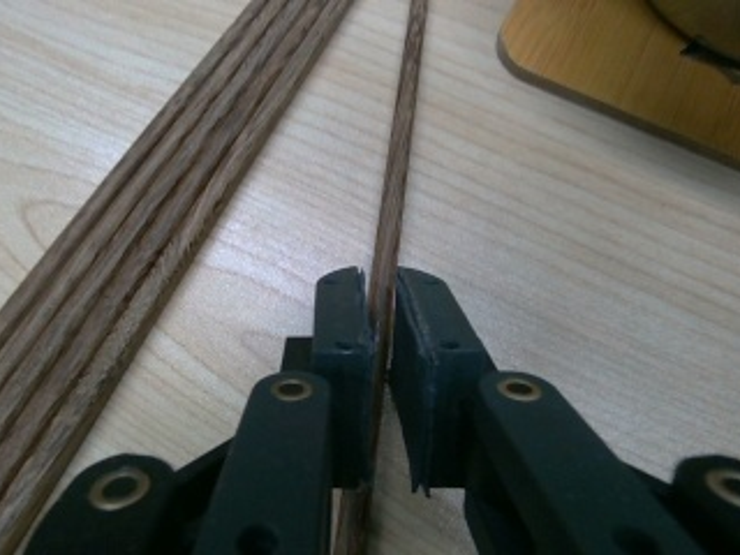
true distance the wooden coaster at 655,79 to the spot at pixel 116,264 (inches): 6
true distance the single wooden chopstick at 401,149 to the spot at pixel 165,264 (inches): 3
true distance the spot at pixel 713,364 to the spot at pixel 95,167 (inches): 6
